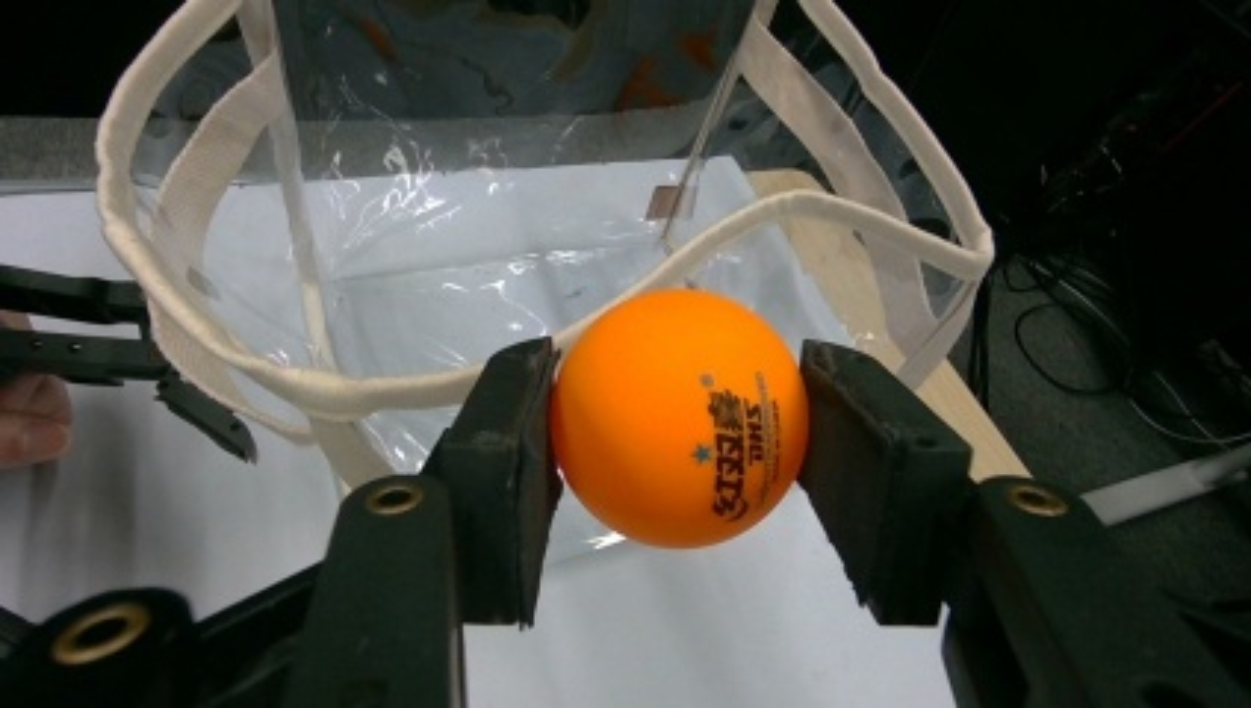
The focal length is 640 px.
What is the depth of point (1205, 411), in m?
1.46
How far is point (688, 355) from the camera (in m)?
0.09
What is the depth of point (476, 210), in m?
0.43
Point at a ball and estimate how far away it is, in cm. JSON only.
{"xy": [680, 414], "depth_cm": 8.2}
